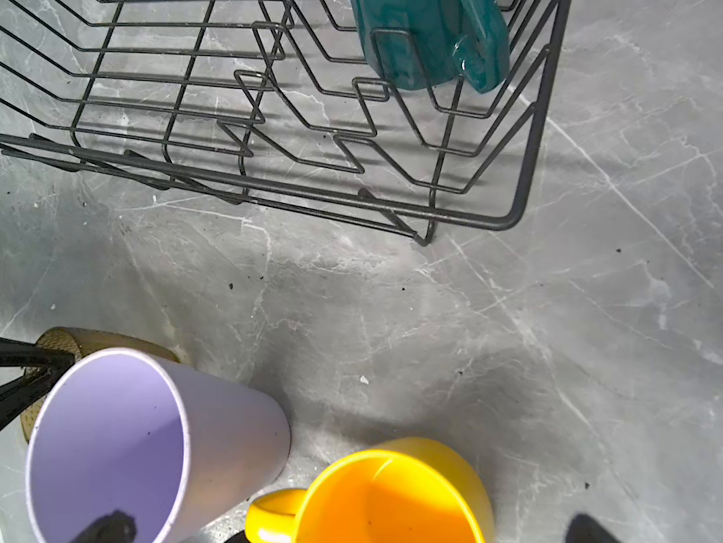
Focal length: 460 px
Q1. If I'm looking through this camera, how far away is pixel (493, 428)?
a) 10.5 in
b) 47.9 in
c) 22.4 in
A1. a

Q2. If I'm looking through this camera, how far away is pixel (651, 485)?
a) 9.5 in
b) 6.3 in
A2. a

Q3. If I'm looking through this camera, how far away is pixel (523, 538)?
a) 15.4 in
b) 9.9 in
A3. b

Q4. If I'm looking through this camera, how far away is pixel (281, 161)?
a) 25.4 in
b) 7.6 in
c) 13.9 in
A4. c

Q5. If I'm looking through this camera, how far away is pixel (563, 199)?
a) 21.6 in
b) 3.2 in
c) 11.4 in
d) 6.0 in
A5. c

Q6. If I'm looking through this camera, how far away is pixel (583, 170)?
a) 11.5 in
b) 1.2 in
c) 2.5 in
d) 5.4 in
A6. a

